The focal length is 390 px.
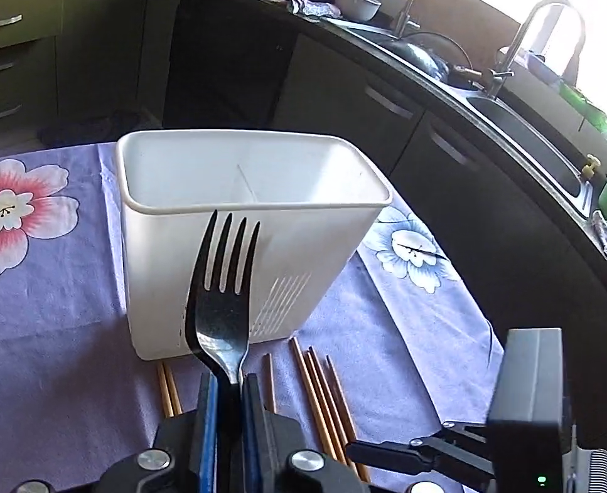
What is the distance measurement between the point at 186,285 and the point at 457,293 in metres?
0.349

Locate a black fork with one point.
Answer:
(224, 308)

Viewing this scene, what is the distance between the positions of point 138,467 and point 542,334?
0.171 m

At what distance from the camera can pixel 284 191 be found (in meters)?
0.248

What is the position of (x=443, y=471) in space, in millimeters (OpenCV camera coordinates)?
(94, 134, 199)

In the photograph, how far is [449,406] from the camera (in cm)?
32.6

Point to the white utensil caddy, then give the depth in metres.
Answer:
(162, 263), 0.177 metres

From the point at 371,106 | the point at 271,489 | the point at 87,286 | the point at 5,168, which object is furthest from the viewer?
the point at 371,106

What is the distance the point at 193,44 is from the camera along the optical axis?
1210 mm

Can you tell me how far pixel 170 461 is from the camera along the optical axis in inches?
2.69

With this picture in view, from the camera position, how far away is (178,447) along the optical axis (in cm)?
7.9

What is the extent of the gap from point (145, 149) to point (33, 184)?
0.805ft

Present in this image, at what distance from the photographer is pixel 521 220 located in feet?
2.248

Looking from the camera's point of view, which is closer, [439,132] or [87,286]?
[87,286]

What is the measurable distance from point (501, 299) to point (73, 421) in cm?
81.6

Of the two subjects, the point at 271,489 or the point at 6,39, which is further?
the point at 6,39

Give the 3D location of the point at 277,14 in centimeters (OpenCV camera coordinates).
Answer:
(-4.0, -63.4, 91.8)

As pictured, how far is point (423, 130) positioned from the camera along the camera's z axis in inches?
30.91

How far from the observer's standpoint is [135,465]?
0.065 metres
